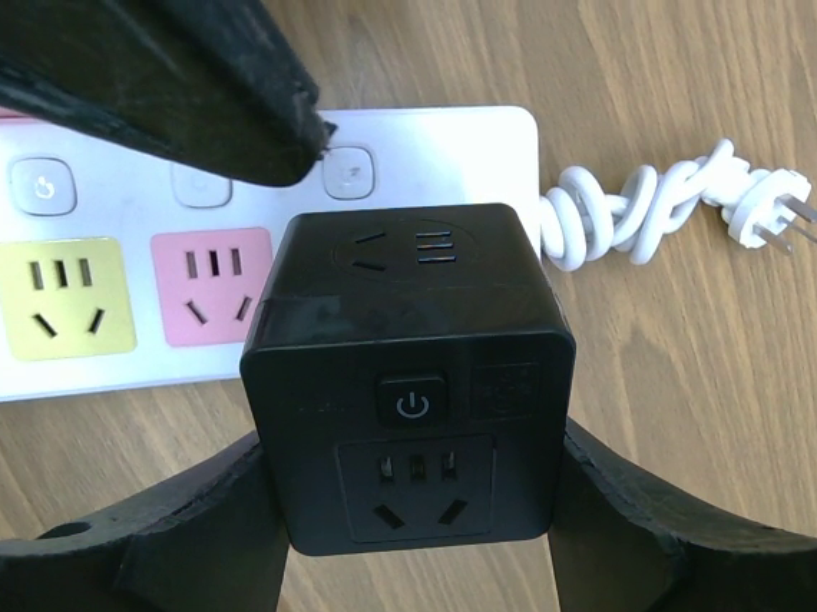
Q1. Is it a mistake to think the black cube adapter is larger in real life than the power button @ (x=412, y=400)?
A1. no

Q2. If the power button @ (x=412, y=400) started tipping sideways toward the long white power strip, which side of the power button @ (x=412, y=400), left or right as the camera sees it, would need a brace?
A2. left

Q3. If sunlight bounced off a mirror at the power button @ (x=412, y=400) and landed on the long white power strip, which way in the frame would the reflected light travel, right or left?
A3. left

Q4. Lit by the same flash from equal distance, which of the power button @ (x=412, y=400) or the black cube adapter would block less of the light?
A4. the power button

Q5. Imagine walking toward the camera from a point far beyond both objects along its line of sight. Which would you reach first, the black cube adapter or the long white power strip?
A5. the long white power strip

